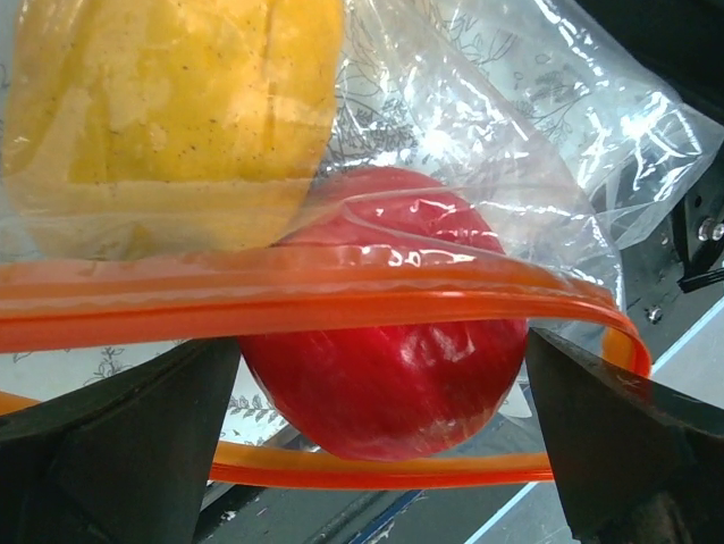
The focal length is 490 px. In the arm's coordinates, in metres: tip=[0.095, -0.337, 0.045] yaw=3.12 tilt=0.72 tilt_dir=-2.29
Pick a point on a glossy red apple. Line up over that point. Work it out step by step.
Glossy red apple: pixel (389, 391)
Where the gripper would land: (379, 338)
Error right in the image ≈ -0.014 m (measured in the arm's xy plane; from this camera angle, the point appears right of the landing spot)
Error up in the image ≈ 0.003 m
Image right, in the arm's axes = (cos(yaw), sin(yaw)) = (cos(3.12), sin(3.12)) = (-1.000, 0.022)
Image up, in the arm's axes = (-sin(yaw), cos(yaw)) = (-0.022, -1.000)
Move = error right × image right + error up × image up = -0.014 × (-1.000, 0.022) + 0.003 × (-0.022, -1.000) = (0.014, -0.003) m
Target = tip + move = (0.095, -0.337) + (0.014, -0.003) = (0.109, -0.340) m
Distance to move = √(0.014² + (-0.003)²) = 0.014 m
Lined up before moving (within 0.02 m)? 0.014 < 0.02, so yes
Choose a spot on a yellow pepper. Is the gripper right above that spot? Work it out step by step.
Yellow pepper: pixel (173, 106)
Where the gripper would land: (379, 338)
Error right in the image ≈ -0.047 m
Error up in the image ≈ 0.067 m
Image right, in the arm's axes = (cos(yaw), sin(yaw)) = (cos(3.12), sin(3.12)) = (-1.000, 0.022)
Image up, in the arm's axes = (-sin(yaw), cos(yaw)) = (-0.022, -1.000)
Move = error right × image right + error up × image up = -0.047 × (-1.000, 0.022) + 0.067 × (-0.022, -1.000) = (0.046, -0.068) m
Target = tip + move = (0.095, -0.337) + (0.046, -0.068) = (0.141, -0.405) m
Distance to move = √(0.046² + (-0.068)²) = 0.082 m
Lined up (within 0.02 m)? 0.082 ≥ 0.02, so no
